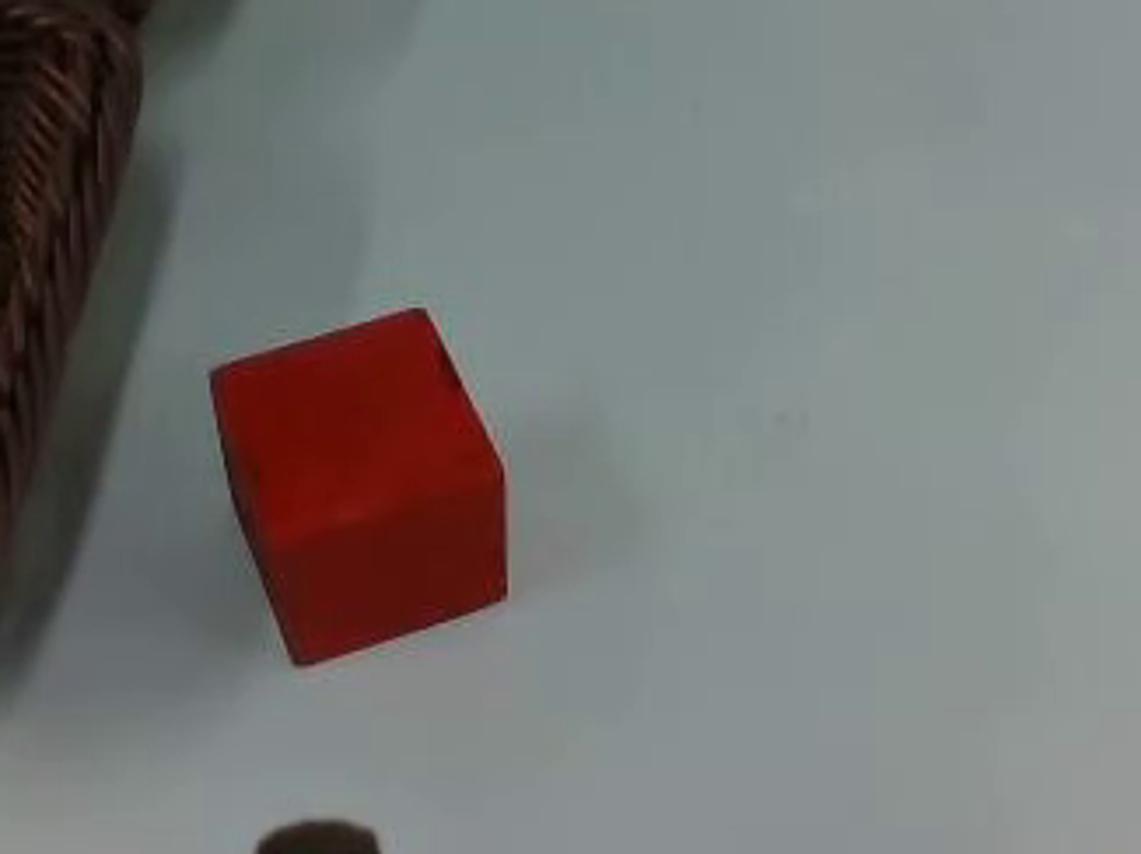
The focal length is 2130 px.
gripper aperture needed for the red cube? Give it in centimetres. Digits only. 5.2
Report the depth value at the red cube. Give it in centimetres. Digits only. 43.1
